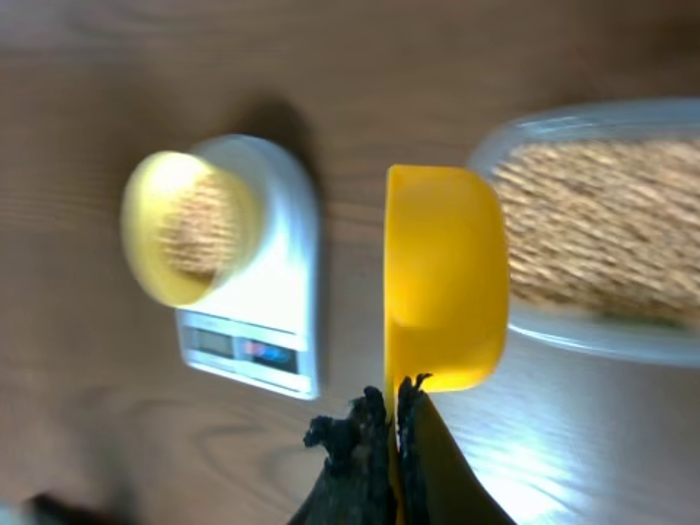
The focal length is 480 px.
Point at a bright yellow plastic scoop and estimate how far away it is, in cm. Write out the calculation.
Location: (445, 228)
Edge pixels: (446, 168), (446, 390)
Size in the image = 390 - 168 = 222 px
Physical size ≈ 5.5 cm
Distance from the camera = focal length × physical size / size in the image = 480 × 5.5 / 222 = 11.9 cm
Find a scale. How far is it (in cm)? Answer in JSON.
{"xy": [247, 328], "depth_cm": 42.0}
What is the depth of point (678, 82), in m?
0.27
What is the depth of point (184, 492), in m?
0.52
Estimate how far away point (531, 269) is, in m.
0.27
